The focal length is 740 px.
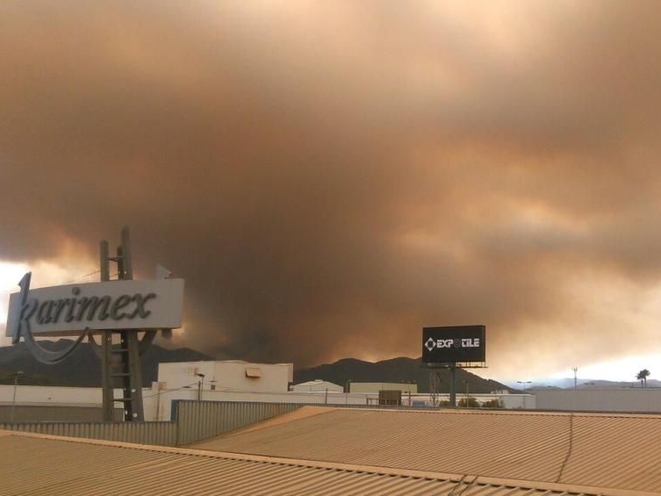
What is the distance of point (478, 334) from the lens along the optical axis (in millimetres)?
76595

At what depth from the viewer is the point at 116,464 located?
2652cm

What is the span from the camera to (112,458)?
28070 millimetres

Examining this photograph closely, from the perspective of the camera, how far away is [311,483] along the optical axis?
20880mm

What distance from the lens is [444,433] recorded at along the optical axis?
38.7 metres

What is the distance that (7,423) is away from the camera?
4199 cm

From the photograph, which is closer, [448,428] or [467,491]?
[467,491]

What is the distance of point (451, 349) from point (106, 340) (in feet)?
121

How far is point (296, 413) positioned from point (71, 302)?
61.6ft

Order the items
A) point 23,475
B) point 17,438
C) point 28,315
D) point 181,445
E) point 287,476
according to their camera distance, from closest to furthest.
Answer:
point 287,476, point 23,475, point 17,438, point 181,445, point 28,315

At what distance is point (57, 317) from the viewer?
57.1 metres

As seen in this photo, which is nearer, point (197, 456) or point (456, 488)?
point (456, 488)

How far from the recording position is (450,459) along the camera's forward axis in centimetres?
3193

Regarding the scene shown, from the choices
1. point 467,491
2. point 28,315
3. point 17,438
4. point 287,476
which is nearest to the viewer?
point 467,491

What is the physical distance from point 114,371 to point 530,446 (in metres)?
35.7

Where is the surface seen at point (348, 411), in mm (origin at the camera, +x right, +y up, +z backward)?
(1291, -11281, -51231)

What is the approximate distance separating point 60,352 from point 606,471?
4395 centimetres

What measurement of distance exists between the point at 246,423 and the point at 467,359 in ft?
105

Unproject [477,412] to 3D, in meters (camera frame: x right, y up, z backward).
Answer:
(9.21, -10.25, -45.82)

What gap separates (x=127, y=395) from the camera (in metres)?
56.7

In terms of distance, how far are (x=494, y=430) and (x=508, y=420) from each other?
2.83 meters

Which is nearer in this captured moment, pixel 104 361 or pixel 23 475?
pixel 23 475

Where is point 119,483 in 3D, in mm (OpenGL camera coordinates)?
(-6376, -7144, -22930)
